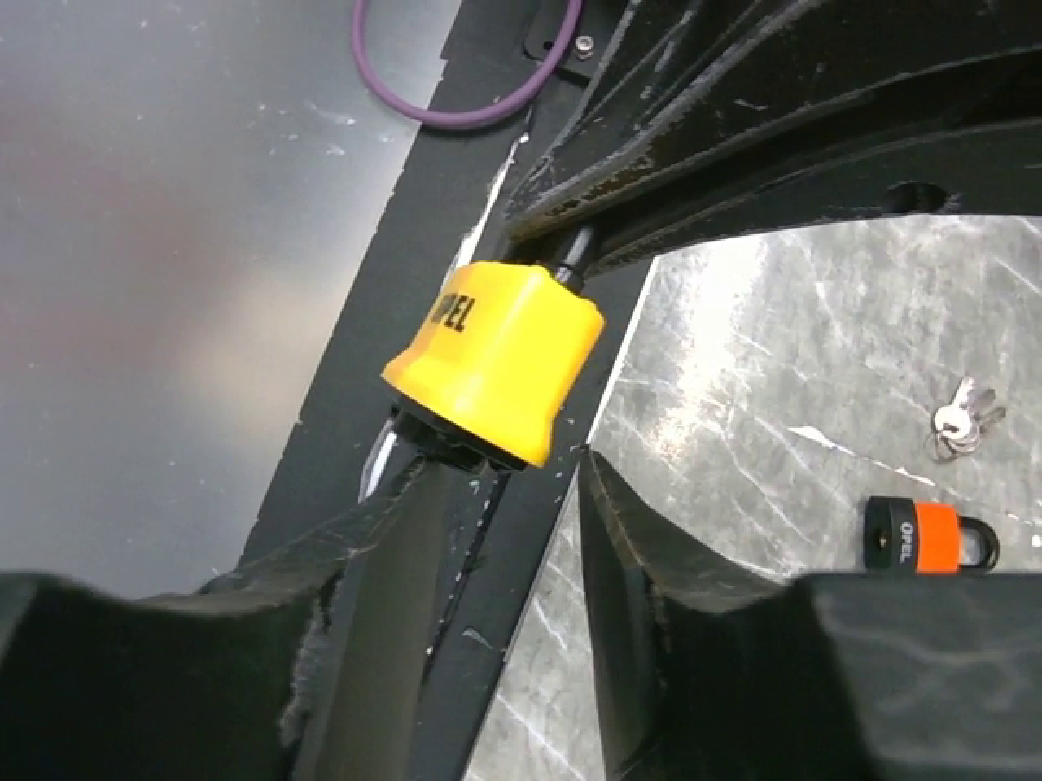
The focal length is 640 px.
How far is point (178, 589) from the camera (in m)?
0.34
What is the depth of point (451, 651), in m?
0.35
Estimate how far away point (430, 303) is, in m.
0.36
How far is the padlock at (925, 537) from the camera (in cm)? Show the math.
Real size ≈ 7.5 cm
Edge pixels: (863, 532), (999, 543)
Apparent size = √((999 - 863)² + (543 - 532)²) = 136 px
Distance = focal length × real size / apparent size = 640 × 7.5 / 136 = 35.3 cm
